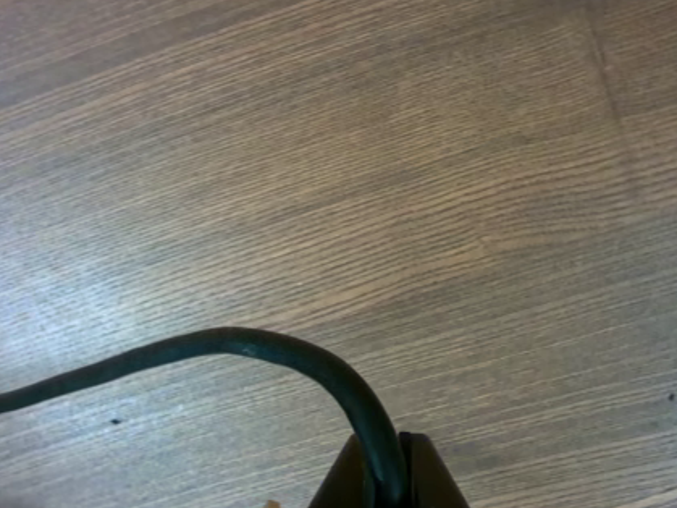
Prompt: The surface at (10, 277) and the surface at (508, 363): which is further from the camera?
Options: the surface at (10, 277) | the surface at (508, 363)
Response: the surface at (10, 277)

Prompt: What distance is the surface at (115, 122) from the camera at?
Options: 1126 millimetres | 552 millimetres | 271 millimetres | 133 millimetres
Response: 271 millimetres

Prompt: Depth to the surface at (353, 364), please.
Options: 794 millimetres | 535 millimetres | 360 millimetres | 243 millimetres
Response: 243 millimetres

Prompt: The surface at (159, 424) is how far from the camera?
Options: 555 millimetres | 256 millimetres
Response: 256 millimetres

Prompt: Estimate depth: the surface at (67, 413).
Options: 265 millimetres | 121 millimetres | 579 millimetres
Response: 265 millimetres

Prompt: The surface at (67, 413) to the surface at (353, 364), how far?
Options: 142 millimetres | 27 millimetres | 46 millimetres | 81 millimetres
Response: 142 millimetres

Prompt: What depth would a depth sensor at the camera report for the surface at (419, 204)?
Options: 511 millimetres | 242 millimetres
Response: 242 millimetres

